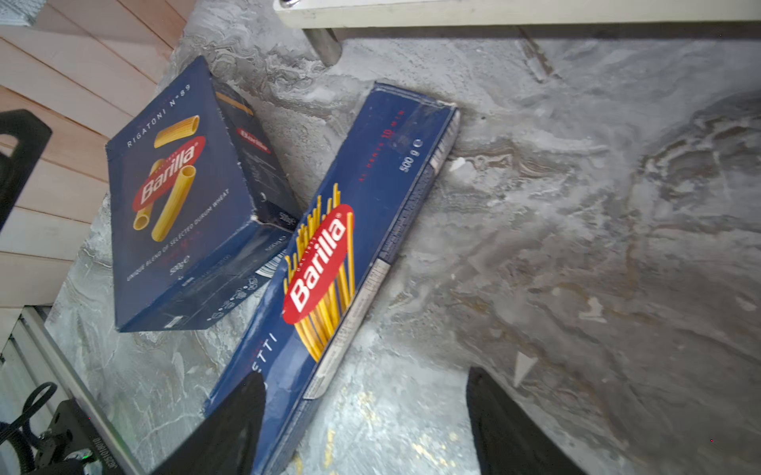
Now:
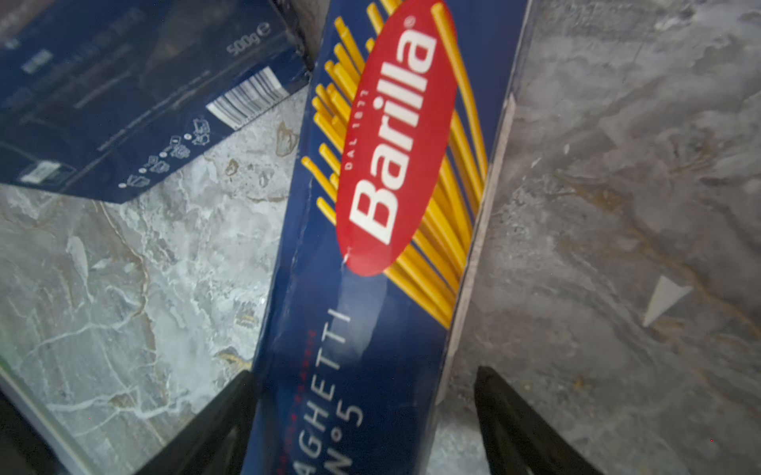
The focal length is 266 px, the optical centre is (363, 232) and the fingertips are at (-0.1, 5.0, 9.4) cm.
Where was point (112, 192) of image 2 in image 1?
[202, 324]
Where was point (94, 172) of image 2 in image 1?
[196, 315]
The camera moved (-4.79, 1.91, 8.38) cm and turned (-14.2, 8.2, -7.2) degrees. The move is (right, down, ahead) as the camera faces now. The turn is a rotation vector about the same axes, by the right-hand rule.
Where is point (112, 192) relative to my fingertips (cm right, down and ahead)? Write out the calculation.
In image 1: (202, 324)
Lens distortion: small, but non-square pixels can throw off triangulation
Depth ≈ 14.3 cm
Right of the camera ≈ -13.5 cm
Down from the camera ≈ -2.0 cm
From the fingertips = (right, down, depth) − fingertips = (-13.5, -2.0, 14.3) − (-0.1, 5.0, 9.4) = (-13.4, -7.0, 4.9) cm
Between the fingers? no
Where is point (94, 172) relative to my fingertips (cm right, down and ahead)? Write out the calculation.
In image 1: (196, 315)
Lens distortion: small, but non-square pixels can throw off triangulation
Depth ≈ 12.7 cm
Right of the camera ≈ -12.8 cm
Down from the camera ≈ -2.7 cm
From the fingertips = (right, down, depth) − fingertips = (-12.8, -2.7, 12.7) − (-0.1, 5.0, 9.4) = (-12.7, -7.7, 3.3) cm
Between the fingers? no
